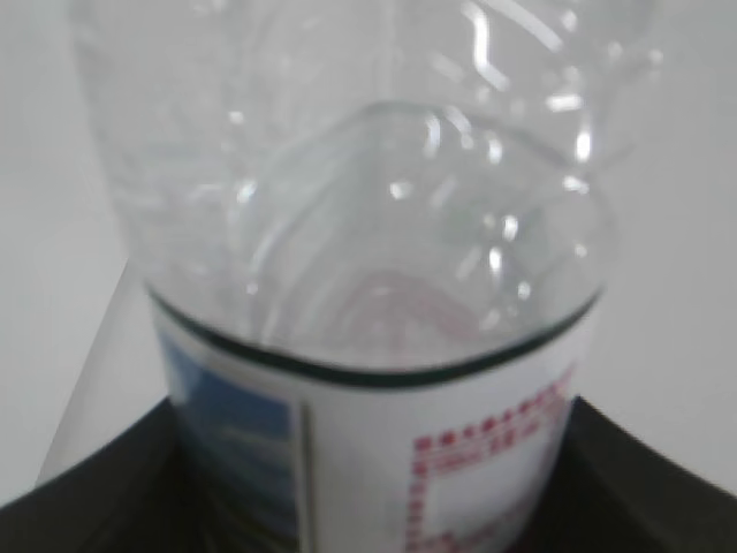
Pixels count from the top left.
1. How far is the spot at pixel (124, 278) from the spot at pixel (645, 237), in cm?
40.8
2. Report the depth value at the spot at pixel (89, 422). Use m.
0.443
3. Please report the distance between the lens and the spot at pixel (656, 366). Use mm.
307
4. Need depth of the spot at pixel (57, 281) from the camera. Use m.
0.430
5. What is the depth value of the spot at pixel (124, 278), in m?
0.493
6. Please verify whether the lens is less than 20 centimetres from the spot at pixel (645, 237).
nope
